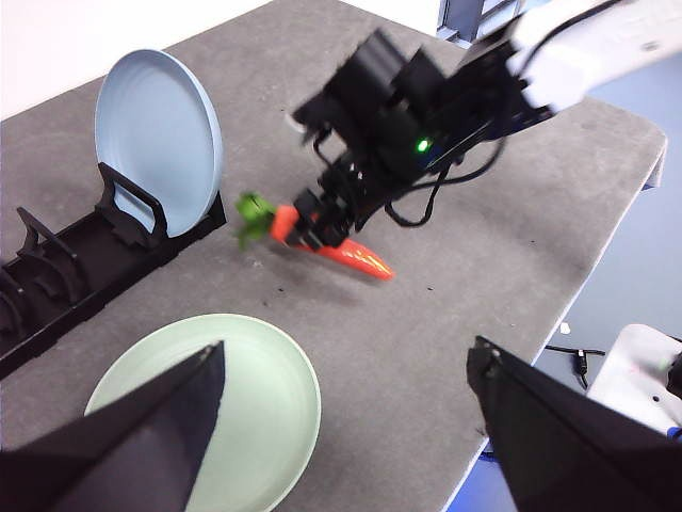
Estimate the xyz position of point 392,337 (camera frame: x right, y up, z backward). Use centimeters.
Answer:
(4.5, -8.3, -49.5)

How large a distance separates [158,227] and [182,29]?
53.2 centimetres

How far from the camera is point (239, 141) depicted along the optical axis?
69.3 centimetres

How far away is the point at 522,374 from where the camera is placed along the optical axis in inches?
4.17

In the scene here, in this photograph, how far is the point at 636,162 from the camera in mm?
687

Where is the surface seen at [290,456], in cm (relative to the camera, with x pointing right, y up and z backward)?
(-5.0, -17.0, -41.5)

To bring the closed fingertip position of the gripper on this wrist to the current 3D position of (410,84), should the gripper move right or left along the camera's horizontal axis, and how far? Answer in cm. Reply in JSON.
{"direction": "right", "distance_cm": 4.6}

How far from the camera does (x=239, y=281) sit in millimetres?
536

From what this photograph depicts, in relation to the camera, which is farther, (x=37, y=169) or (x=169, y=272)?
(x=37, y=169)

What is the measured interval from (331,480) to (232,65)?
0.685 metres

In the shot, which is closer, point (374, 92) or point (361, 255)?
point (374, 92)

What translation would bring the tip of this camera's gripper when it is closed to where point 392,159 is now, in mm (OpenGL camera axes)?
(35, 105, -255)

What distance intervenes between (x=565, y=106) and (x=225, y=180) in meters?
0.431

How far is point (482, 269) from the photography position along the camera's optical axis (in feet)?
1.819

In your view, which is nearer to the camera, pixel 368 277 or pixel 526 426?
pixel 526 426

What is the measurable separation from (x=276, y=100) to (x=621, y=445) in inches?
29.64

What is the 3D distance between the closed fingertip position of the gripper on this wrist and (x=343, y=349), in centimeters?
35.9

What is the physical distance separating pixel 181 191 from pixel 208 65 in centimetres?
38.8

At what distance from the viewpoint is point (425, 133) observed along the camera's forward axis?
37.4 centimetres

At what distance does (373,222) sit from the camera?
0.598 metres

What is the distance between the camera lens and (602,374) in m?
0.472

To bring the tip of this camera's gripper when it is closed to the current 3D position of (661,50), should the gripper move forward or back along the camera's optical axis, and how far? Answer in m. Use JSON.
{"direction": "forward", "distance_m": 0.175}

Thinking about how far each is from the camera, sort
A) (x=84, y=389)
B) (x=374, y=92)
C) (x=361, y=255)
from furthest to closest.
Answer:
(x=361, y=255)
(x=84, y=389)
(x=374, y=92)

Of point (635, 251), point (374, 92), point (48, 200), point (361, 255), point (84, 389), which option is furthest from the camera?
point (635, 251)

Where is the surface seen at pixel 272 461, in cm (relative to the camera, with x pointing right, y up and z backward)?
(-6.5, -17.3, -41.2)

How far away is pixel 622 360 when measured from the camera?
1.577ft

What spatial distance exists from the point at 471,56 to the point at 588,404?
31.9 cm
